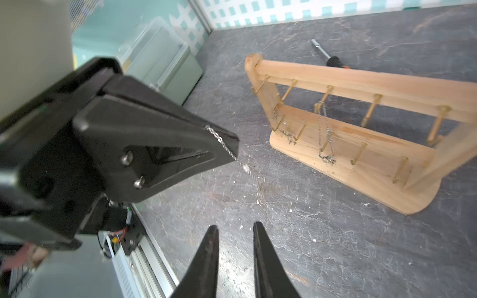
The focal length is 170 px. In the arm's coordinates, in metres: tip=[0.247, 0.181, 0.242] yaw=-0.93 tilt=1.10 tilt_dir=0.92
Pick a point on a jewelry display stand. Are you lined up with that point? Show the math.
Jewelry display stand: at (381, 174)
Spot straight below the gripper: (303, 251)
Gap right in the picture: about 0.136 m
Gap up in the picture: about 0.094 m
Picture right, in the arm's axes = (cos(yaw), sin(yaw)) = (cos(-0.93), sin(-0.93)) = (0.598, -0.802)
Picture up, in the arm's axes = (-sin(yaw), cos(yaw)) = (0.802, 0.598)
Move = gap right * picture right + gap up * picture up = 0.136 * (0.598, -0.802) + 0.094 * (0.802, 0.598) = (0.157, -0.053) m
Goal = tip + move = (0.247, 0.181) + (0.157, -0.053) = (0.404, 0.128) m
Distance to move = sqrt(0.157^2 + (-0.053)^2) = 0.166 m
Lined up (within 0.02 m)? 0.166 >= 0.02, so no
